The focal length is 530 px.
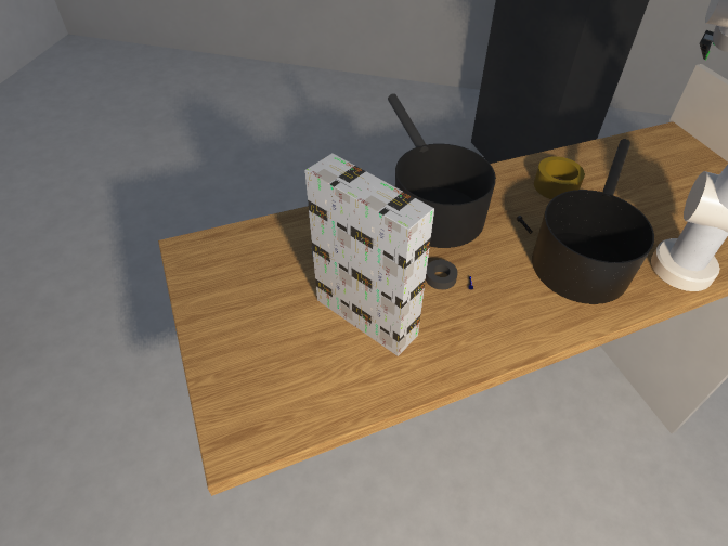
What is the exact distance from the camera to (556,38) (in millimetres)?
2019

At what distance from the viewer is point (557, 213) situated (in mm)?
1044

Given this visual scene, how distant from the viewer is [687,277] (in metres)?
0.97

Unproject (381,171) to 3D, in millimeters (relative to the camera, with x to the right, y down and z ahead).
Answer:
(92, -510, 2687)

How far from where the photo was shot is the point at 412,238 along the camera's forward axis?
0.70 m

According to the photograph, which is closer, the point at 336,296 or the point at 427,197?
the point at 336,296

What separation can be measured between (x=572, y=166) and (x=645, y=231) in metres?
0.28

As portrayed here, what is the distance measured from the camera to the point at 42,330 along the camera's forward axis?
203.0cm

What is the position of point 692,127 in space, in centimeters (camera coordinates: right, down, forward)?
(87.3, -38.8, 135.1)

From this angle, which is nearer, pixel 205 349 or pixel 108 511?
pixel 205 349

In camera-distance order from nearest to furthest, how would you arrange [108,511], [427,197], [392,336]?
[392,336], [427,197], [108,511]

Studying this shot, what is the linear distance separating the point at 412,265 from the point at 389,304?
0.315 ft

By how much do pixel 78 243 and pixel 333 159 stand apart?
1929 mm

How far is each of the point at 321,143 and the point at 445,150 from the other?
5.958 ft

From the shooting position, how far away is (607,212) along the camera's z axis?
1033mm

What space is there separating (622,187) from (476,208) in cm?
44.5

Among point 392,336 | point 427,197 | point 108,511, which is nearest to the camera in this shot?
point 392,336

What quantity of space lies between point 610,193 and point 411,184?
411 mm

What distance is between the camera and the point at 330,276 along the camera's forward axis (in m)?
0.89

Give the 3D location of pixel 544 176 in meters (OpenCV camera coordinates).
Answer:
(0.400, -0.215, 1.154)

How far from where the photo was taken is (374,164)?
2.73 metres

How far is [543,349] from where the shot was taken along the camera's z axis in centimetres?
90.3
